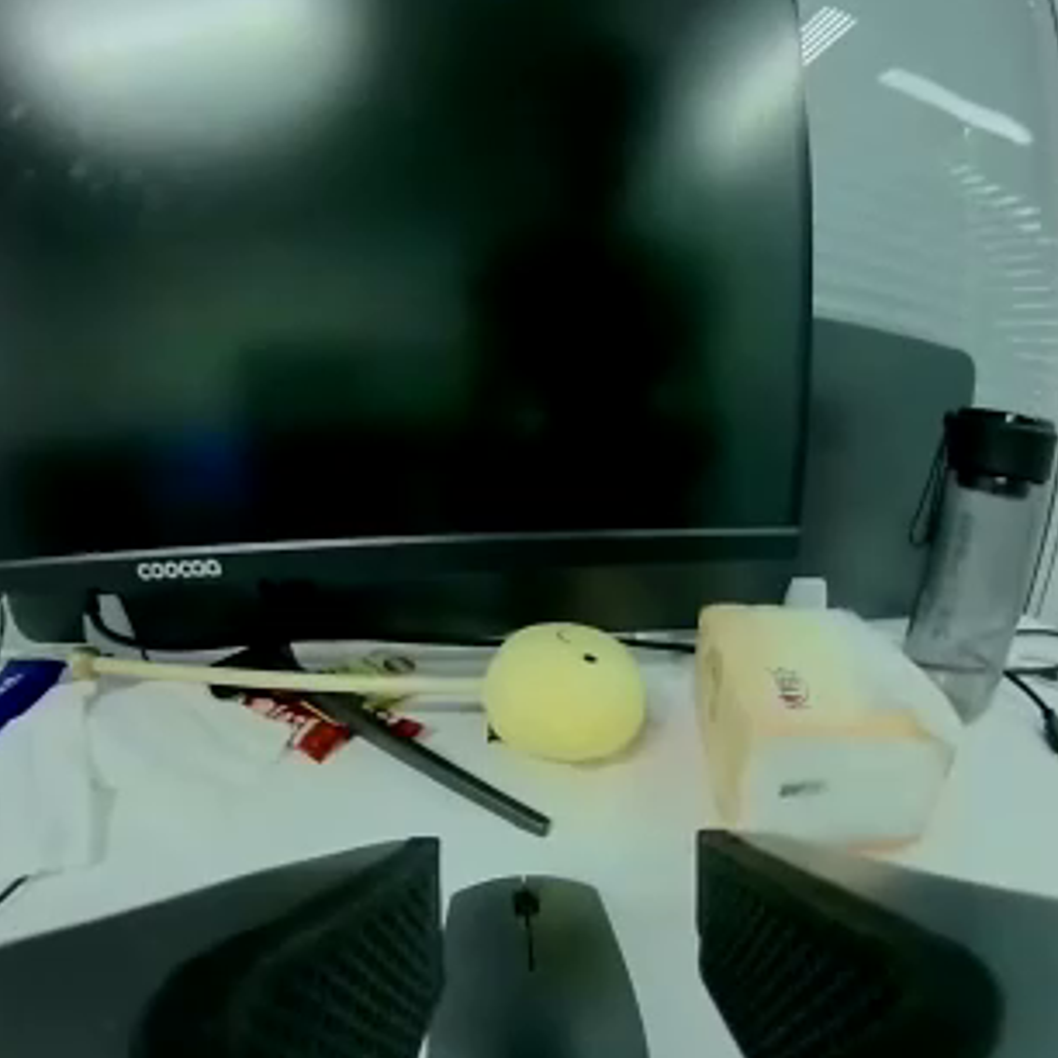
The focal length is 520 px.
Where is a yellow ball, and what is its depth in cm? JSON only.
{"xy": [558, 693], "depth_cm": 24.7}
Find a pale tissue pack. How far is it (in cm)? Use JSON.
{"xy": [828, 741], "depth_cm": 18.9}
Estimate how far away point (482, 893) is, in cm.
17.0
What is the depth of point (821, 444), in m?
0.35
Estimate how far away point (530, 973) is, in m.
0.13
